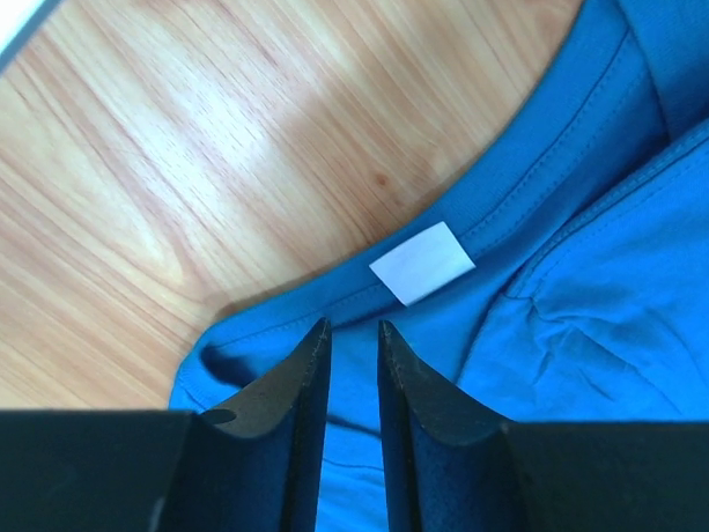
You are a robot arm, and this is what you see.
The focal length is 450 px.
measured depth of point (186, 122): 12 centimeters.
point (684, 351) z distance from camera: 15 centimeters.
direct distance point (115, 329)–point (205, 363): 3 centimeters.
camera depth of point (115, 329): 15 centimeters.
point (215, 367) depth (from camera): 16 centimeters.
